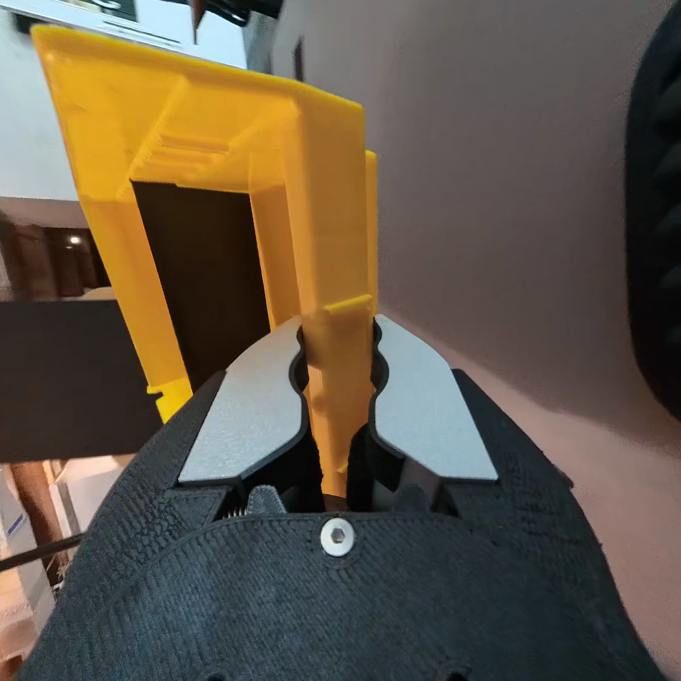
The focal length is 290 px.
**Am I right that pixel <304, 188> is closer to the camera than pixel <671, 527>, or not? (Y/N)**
Y.

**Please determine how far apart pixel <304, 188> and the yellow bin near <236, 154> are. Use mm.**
Approx. 68mm.

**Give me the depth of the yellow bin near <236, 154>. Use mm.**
Approx. 130mm.

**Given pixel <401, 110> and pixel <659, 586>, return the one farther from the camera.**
Pixel <401, 110>.

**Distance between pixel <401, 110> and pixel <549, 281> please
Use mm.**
Approx. 211mm.

